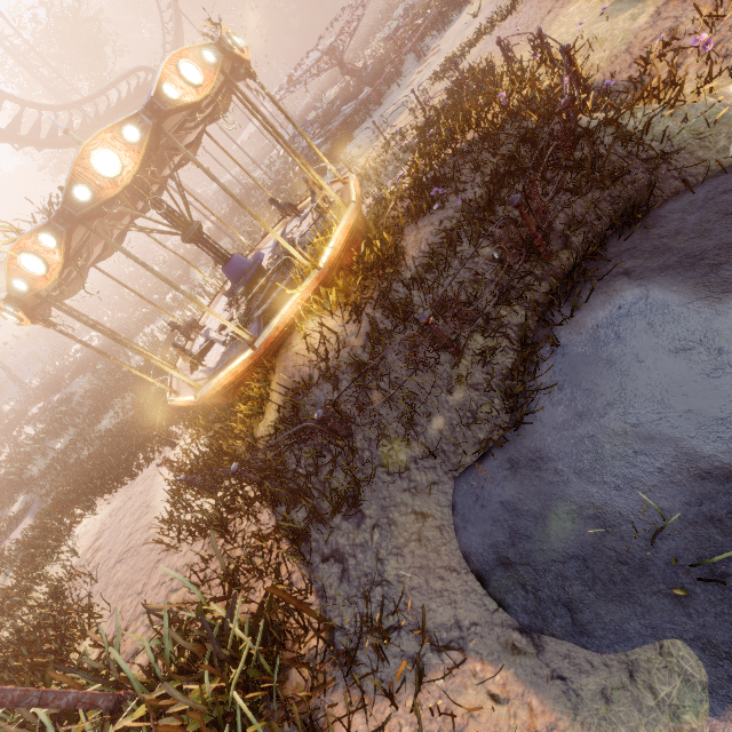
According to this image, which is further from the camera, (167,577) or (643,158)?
(167,577)

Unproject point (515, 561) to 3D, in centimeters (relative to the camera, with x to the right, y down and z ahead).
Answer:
(155, 202, 379)

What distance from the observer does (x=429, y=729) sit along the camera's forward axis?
298cm

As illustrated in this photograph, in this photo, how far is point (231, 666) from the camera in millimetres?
4008

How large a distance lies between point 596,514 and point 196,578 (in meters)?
5.78

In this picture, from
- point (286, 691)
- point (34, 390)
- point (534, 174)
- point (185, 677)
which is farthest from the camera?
point (34, 390)

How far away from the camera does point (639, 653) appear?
285 centimetres

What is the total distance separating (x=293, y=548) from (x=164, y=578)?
2.84 meters

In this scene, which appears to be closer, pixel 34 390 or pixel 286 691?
pixel 286 691

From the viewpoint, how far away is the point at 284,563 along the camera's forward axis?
5.14 m

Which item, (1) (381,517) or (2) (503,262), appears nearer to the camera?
(1) (381,517)

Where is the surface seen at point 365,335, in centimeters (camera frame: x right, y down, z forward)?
(-1, -50, 605)

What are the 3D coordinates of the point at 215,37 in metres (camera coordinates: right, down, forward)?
(-2.67, -5.85, 6.51)

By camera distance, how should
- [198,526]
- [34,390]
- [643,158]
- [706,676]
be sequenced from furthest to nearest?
1. [34,390]
2. [198,526]
3. [643,158]
4. [706,676]

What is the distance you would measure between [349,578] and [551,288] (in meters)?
4.66

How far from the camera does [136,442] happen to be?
12133 millimetres

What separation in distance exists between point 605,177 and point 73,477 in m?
17.1

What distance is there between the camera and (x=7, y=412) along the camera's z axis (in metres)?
31.4

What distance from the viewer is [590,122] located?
5.61 m

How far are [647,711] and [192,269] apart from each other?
108 feet

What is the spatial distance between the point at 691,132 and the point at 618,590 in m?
5.81

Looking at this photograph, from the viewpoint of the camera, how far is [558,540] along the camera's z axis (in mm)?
3635

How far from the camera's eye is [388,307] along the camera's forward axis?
579cm
